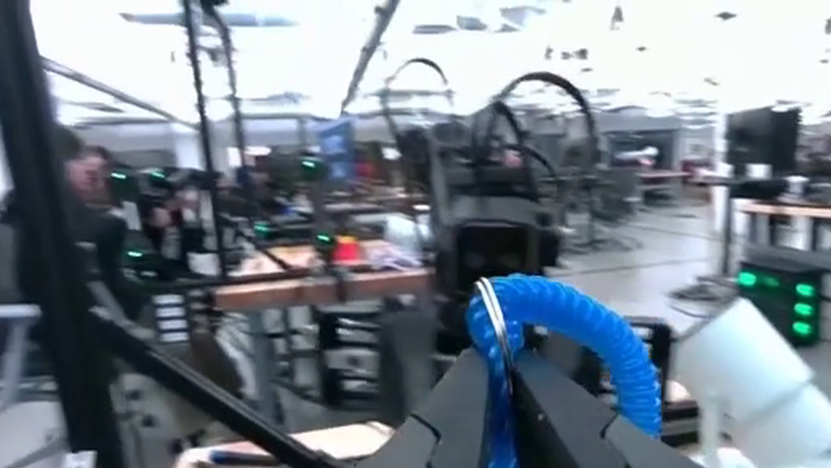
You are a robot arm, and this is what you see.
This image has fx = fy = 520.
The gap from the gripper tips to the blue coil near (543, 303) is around 1.7cm.
